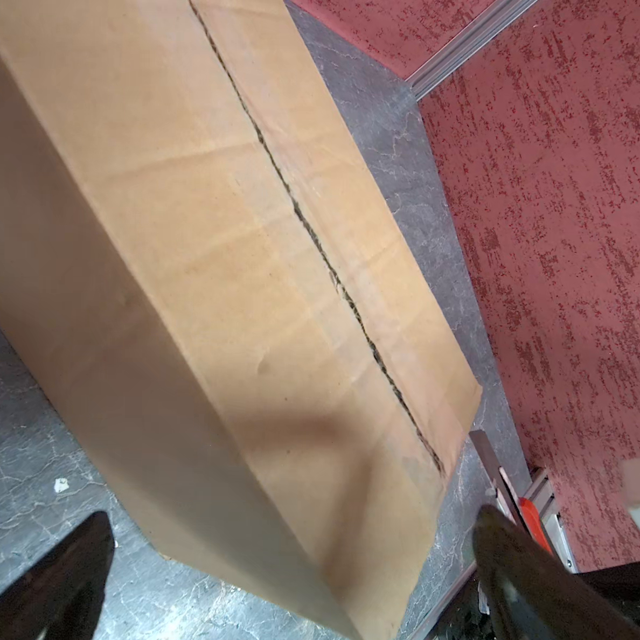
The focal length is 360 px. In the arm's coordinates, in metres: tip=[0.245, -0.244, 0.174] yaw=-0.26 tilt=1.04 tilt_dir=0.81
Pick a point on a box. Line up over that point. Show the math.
Box: pixel (159, 214)
Going straight down, the gripper lands at: (285, 530)
Error right in the image ≈ -0.045 m
Error up in the image ≈ 0.071 m
Image right, in the arm's axes = (cos(yaw), sin(yaw)) = (cos(-0.26), sin(-0.26)) = (0.966, -0.257)
Image up, in the arm's axes = (-sin(yaw), cos(yaw)) = (0.257, 0.966)
Move = error right × image right + error up × image up = -0.045 × (0.966, -0.257) + 0.071 × (0.257, 0.966) = (-0.025, 0.080) m
New position = tip + move = (0.245, -0.244) + (-0.025, 0.080) = (0.220, -0.164) m
Distance to move = √((-0.025)² + 0.080²) = 0.084 m
Already lined up (within 0.02 m)? 0.084 ≥ 0.02, so no
